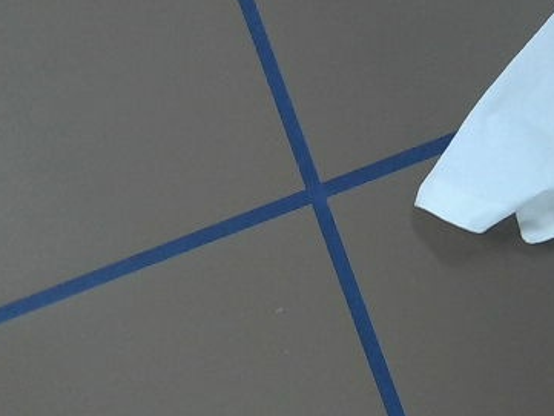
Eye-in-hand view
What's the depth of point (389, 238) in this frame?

43.5 centimetres

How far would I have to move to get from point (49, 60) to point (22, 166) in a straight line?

7.3 centimetres

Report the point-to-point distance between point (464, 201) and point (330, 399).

14.4 centimetres

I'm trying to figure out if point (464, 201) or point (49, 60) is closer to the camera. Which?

point (464, 201)

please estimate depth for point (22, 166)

48.1 centimetres

